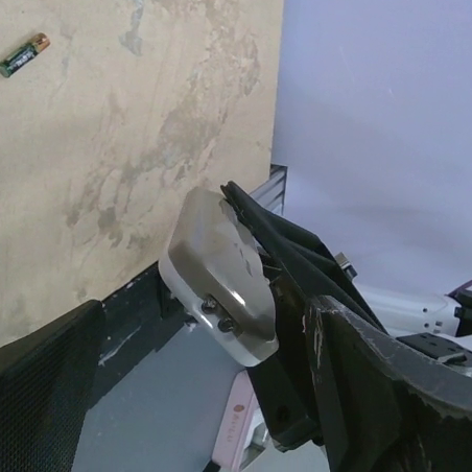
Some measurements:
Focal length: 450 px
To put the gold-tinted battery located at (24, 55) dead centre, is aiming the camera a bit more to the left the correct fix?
yes
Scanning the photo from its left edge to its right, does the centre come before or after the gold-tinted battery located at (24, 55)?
after
